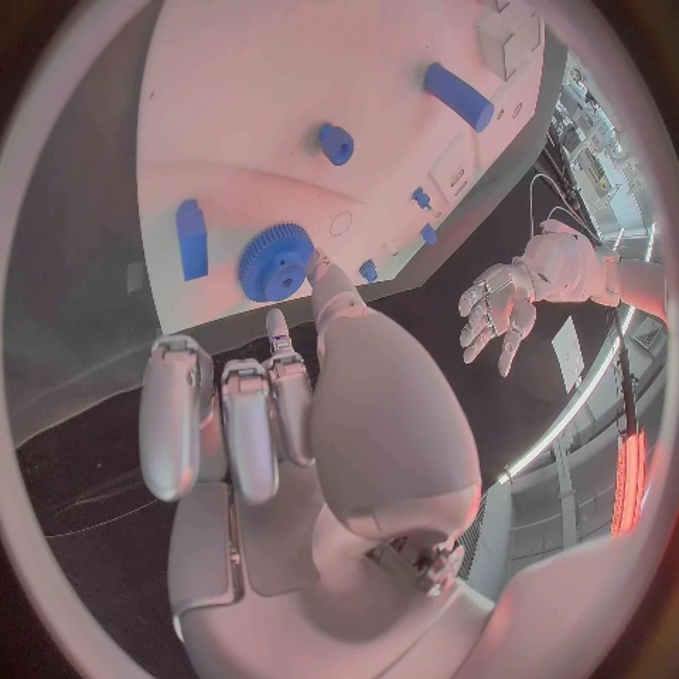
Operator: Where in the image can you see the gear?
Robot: (272, 260)
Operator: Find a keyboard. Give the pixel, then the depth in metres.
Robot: No keyboard in view, so I can't say.
